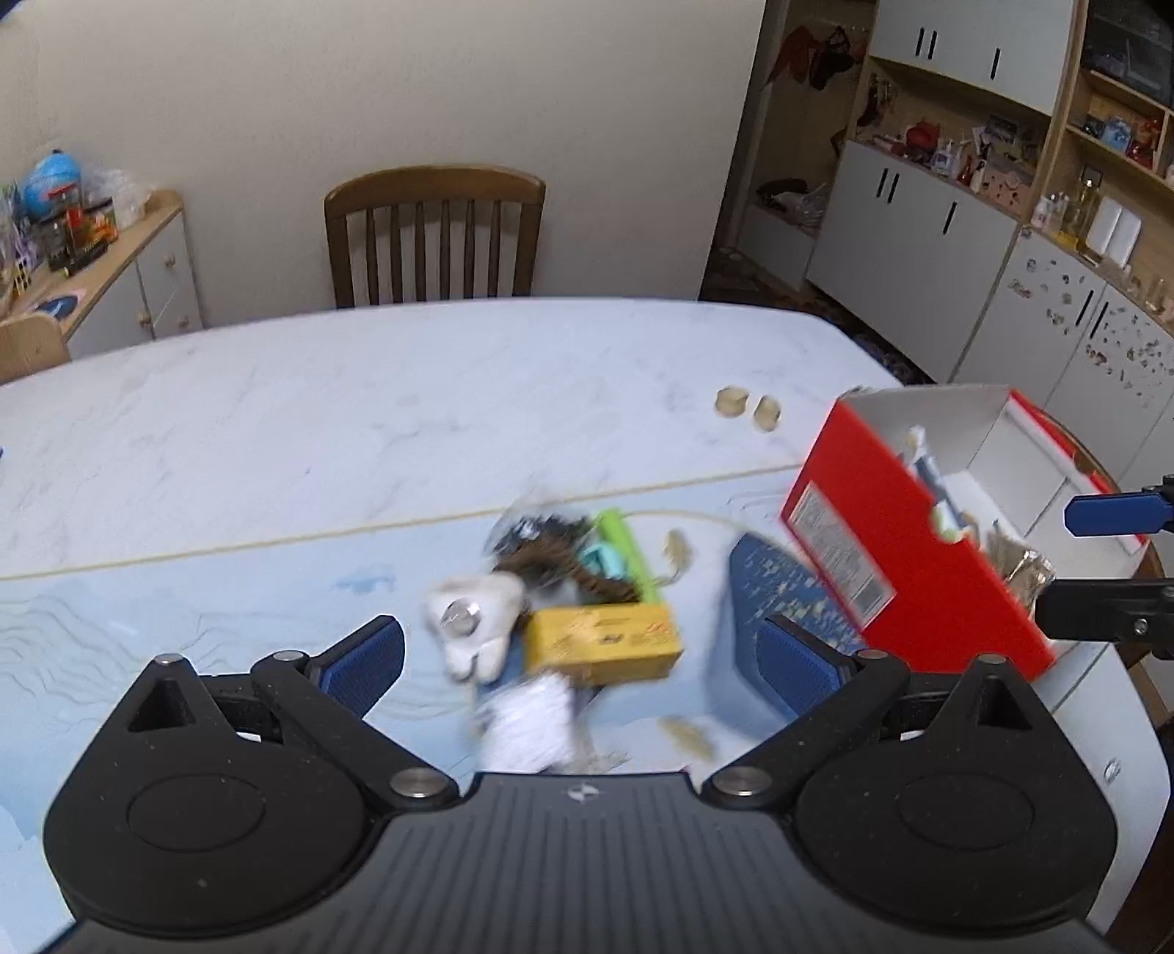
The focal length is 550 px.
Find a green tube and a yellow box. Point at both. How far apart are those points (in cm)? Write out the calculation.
Green tube: at (624, 547), depth ~ 32.7 cm
Yellow box: at (602, 646), depth ~ 25.9 cm
Gap in the image plane ~ 4.4 cm
Depth gap = 32.7 - 25.9 = 6.8 cm
Total distance = sqrt(gap in the image plane**2 + depth gap**2) = sqrt(4.4**2 + 6.8**2) = 8.1 cm
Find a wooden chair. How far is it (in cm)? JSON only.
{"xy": [434, 185], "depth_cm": 94.7}
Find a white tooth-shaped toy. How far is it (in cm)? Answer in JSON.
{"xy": [474, 628], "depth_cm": 26.5}
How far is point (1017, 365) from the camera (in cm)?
150.3
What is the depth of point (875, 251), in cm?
202.8
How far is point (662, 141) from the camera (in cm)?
109.8
